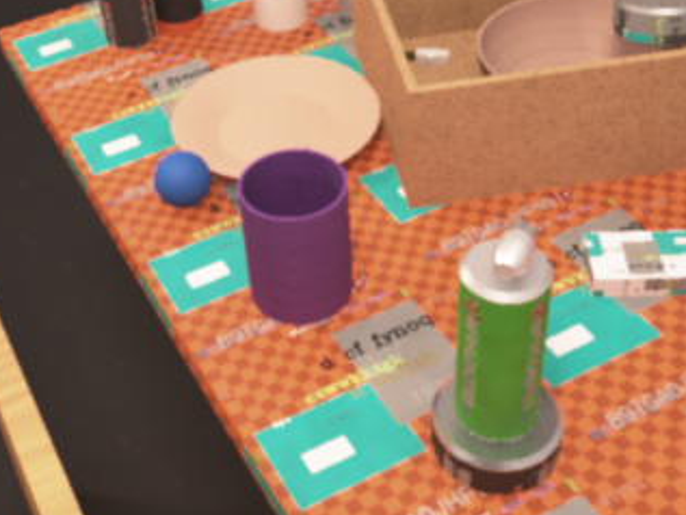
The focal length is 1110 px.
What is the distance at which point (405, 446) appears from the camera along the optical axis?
0.769m

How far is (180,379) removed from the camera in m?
1.827

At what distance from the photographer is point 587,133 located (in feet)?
3.011

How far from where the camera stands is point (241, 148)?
39.56 inches

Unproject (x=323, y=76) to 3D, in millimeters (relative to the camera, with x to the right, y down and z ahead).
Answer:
(-19, -175, 1062)

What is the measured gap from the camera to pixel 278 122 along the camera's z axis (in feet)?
3.382

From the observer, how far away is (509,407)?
27.53 inches

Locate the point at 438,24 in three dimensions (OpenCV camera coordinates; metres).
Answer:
(0.097, -0.236, 1.119)

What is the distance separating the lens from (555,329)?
0.841m

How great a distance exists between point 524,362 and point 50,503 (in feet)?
0.935

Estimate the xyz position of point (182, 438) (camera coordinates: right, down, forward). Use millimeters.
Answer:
(-251, 281, 1743)

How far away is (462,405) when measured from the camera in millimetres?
720

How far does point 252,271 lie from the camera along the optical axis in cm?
83.8

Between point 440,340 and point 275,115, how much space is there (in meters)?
0.311
